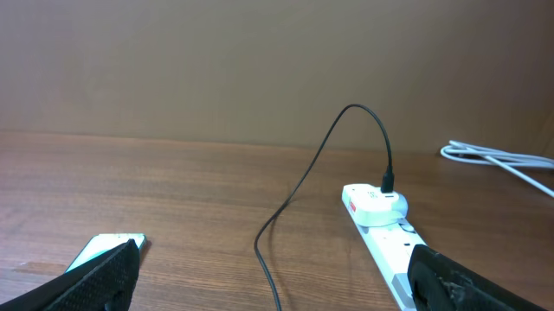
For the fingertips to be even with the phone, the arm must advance 192 mm.
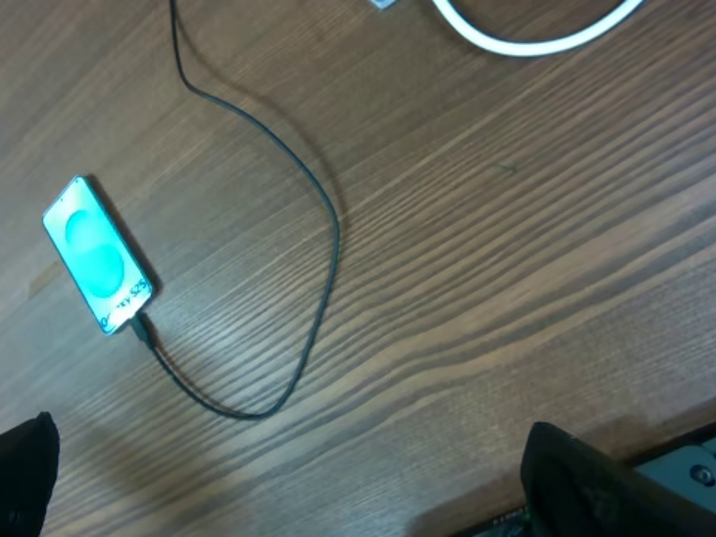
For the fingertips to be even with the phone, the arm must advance 319 mm.
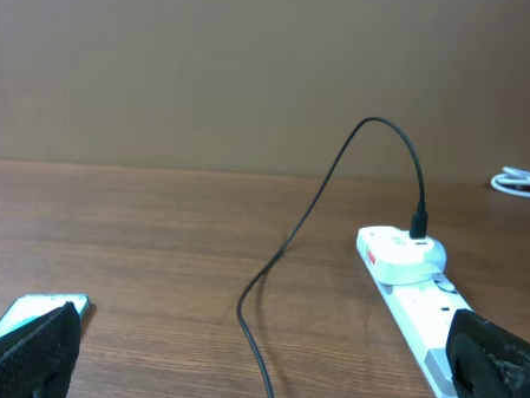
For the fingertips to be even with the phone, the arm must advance 194 mm.
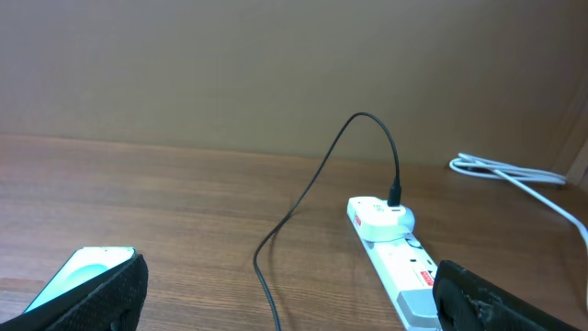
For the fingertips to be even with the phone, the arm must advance 180 mm.
